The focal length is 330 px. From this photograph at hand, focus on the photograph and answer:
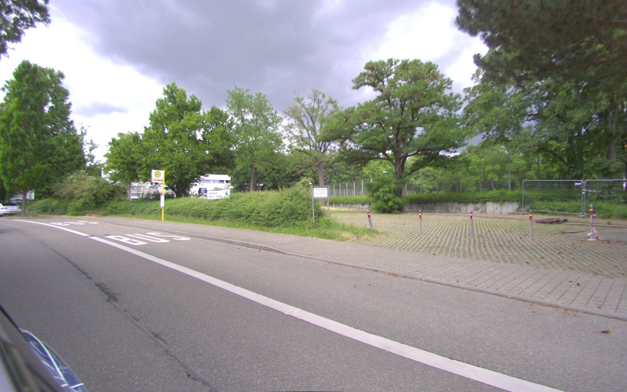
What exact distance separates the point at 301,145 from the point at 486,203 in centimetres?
2388

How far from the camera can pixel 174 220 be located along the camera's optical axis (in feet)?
70.1

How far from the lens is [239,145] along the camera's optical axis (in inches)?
1233

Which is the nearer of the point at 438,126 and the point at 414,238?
the point at 414,238

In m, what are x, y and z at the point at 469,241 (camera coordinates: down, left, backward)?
(1.44, -5.12, -10.36)

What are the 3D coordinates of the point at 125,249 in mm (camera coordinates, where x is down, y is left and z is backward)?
(1655, 5770, -10270)

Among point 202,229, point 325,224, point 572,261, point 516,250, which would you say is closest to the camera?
point 572,261

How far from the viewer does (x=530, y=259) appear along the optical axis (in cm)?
751

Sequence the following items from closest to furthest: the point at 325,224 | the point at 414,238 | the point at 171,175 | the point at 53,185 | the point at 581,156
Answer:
the point at 414,238, the point at 325,224, the point at 581,156, the point at 171,175, the point at 53,185

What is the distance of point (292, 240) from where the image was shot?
11.2 metres

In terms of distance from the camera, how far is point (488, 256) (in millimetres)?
8010

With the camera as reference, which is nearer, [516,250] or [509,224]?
[516,250]

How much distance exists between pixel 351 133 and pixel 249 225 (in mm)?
16194

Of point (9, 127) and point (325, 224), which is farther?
point (9, 127)

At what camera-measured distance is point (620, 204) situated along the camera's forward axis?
17442 millimetres

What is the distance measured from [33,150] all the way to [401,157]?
3324 cm

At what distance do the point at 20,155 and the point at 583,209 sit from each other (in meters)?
43.3

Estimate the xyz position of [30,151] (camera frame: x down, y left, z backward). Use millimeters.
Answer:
(-3870, 25426, -29767)

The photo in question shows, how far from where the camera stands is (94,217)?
1154 inches

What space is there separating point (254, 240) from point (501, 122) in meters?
18.5

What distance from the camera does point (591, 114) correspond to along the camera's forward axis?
17.1 m

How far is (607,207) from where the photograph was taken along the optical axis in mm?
17068

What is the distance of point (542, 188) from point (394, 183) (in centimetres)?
1120
